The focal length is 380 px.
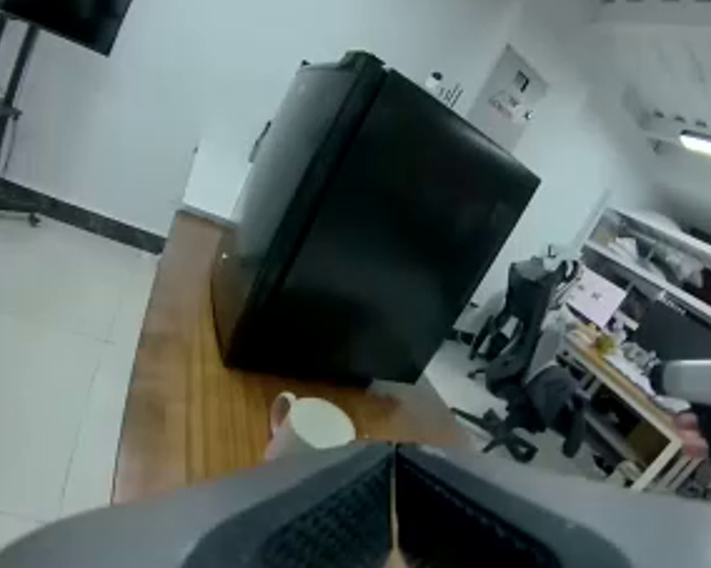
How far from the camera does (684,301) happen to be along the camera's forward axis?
8.932 feet

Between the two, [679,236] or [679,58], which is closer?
[679,58]

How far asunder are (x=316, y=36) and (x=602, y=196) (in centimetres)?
288.9

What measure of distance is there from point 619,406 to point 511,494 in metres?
3.729

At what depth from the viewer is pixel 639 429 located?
2.527 m

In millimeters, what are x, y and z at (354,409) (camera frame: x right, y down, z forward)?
(-3, 214, 633)

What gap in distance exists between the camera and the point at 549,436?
251.0cm

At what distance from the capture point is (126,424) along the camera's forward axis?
38.8cm

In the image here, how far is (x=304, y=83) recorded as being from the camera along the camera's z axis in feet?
1.975

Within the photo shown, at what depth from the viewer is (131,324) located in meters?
1.569

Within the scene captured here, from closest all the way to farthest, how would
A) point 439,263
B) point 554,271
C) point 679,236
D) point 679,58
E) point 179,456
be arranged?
point 179,456
point 439,263
point 554,271
point 679,58
point 679,236

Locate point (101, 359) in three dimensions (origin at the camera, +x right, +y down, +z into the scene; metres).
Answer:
(-0.976, 0.295, 1.315)

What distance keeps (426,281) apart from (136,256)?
1.978 m

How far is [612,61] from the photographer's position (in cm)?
241.2

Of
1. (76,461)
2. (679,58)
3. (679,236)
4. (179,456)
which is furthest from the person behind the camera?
(679,236)

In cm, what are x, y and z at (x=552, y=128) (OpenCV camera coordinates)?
(146.2, -115.8, 247.9)

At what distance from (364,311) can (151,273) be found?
1774 mm

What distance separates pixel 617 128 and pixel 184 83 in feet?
11.251

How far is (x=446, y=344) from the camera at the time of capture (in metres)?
3.206

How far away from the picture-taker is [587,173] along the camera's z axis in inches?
113.25

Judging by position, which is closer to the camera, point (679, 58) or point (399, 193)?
point (399, 193)

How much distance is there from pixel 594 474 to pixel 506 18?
3.207m
